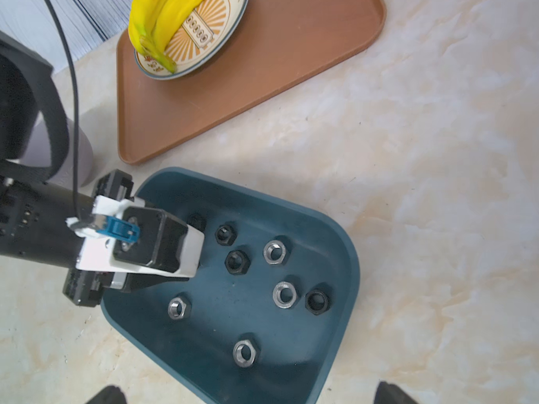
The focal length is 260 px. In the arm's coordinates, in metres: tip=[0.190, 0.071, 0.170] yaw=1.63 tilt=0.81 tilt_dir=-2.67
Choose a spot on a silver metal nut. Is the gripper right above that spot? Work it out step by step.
Silver metal nut: at (275, 251)
Spot straight below the gripper: (321, 344)
Error right in the image ≈ -0.043 m
Error up in the image ≈ 0.084 m
Image right, in the arm's axes = (cos(yaw), sin(yaw)) = (cos(1.63), sin(1.63)) = (-0.059, 0.998)
Image up, in the arm's axes = (-sin(yaw), cos(yaw)) = (-0.998, -0.059)
Move = error right × image right + error up × image up = -0.043 × (-0.059, 0.998) + 0.084 × (-0.998, -0.059) = (-0.081, -0.048) m
Target = tip + move = (0.190, 0.071) + (-0.081, -0.048) = (0.109, 0.023) m
Distance to move = √((-0.081)² + (-0.048)²) = 0.094 m
Lined up (within 0.02 m)? 0.094 ≥ 0.02, so no
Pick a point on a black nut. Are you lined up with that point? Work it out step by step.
Black nut: at (236, 261)
Spot straight below the gripper: (321, 344)
Error right in the image ≈ -0.086 m
Error up in the image ≈ 0.075 m
Image right, in the arm's axes = (cos(yaw), sin(yaw)) = (cos(1.63), sin(1.63)) = (-0.059, 0.998)
Image up, in the arm's axes = (-sin(yaw), cos(yaw)) = (-0.998, -0.059)
Move = error right × image right + error up × image up = -0.086 × (-0.059, 0.998) + 0.075 × (-0.998, -0.059) = (-0.070, -0.090) m
Target = tip + move = (0.190, 0.071) + (-0.070, -0.090) = (0.120, -0.019) m
Distance to move = √((-0.070)² + (-0.090)²) = 0.114 m
Lined up (within 0.02 m)? 0.114 ≥ 0.02, so no
